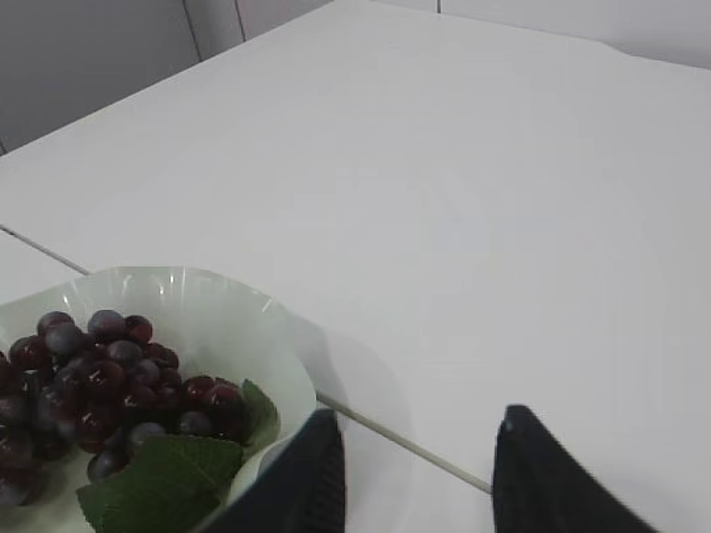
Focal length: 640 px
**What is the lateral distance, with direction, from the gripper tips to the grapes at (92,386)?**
left 151 mm

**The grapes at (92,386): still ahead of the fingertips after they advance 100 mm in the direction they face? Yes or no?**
yes

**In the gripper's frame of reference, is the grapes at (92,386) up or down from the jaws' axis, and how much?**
down 96 mm

